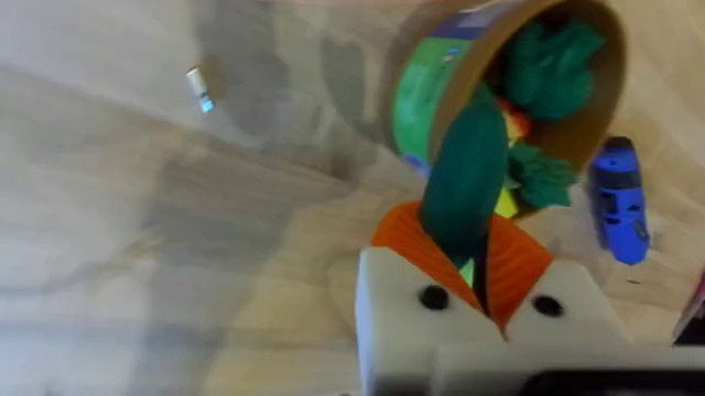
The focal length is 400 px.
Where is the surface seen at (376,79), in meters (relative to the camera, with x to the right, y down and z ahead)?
(0.020, -0.089, 0.292)

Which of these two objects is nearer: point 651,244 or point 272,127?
point 272,127

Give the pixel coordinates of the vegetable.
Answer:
(468, 154)

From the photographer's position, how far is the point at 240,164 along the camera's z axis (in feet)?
0.897

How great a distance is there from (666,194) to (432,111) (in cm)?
52.1

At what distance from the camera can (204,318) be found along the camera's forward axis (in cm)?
30.7

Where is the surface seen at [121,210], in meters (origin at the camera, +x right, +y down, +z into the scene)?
(-0.142, 0.005, 0.251)

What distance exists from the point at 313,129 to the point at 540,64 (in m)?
0.152

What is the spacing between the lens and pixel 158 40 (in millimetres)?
224

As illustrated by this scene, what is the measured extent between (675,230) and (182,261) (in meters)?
0.718

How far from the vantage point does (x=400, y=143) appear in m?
0.282

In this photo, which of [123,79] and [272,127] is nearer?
[123,79]

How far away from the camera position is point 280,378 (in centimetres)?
36.7

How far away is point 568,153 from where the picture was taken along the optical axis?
28.9 cm

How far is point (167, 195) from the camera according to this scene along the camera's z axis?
260 mm

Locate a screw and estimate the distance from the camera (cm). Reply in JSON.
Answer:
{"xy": [201, 90], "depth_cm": 24.3}

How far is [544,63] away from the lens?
0.246 metres

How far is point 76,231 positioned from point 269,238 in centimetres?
12.2

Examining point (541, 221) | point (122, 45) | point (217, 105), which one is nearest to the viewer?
point (122, 45)
